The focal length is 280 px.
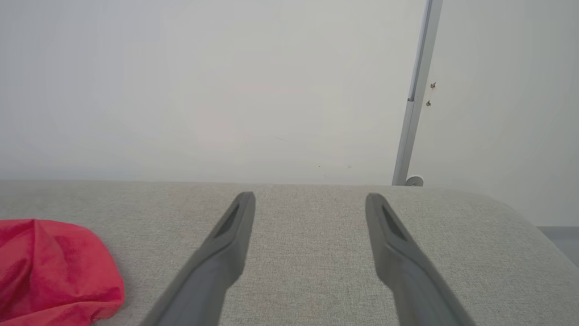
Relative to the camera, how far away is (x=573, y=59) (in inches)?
20.83

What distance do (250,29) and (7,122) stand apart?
1.677ft

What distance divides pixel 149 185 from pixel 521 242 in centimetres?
52.1

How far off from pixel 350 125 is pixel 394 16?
20.5 centimetres

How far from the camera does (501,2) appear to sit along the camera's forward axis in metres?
0.484

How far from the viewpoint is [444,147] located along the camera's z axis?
0.633 meters

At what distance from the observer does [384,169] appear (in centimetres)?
59.7

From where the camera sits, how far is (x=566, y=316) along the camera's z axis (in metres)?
0.240

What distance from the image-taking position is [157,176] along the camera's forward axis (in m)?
0.609

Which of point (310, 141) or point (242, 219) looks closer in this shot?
point (242, 219)

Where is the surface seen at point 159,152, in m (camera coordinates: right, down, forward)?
(-0.259, -0.022, 0.582)

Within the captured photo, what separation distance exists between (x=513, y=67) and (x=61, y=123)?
2.980 ft

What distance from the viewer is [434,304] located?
63 millimetres

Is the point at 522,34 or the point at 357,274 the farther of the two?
the point at 522,34

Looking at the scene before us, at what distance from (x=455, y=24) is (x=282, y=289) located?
0.552m

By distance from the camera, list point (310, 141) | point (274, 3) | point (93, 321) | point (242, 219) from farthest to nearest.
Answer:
point (310, 141), point (274, 3), point (93, 321), point (242, 219)

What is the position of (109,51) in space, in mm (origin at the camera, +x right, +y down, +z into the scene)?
(-308, -192, 490)

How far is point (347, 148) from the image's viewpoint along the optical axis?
575 millimetres

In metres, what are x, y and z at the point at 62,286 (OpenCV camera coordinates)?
(-0.181, 0.098, 0.233)

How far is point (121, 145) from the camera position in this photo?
0.576 metres

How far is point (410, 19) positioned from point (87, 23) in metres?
0.542

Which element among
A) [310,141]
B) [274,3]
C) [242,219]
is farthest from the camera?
[310,141]

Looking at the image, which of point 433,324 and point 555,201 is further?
point 555,201
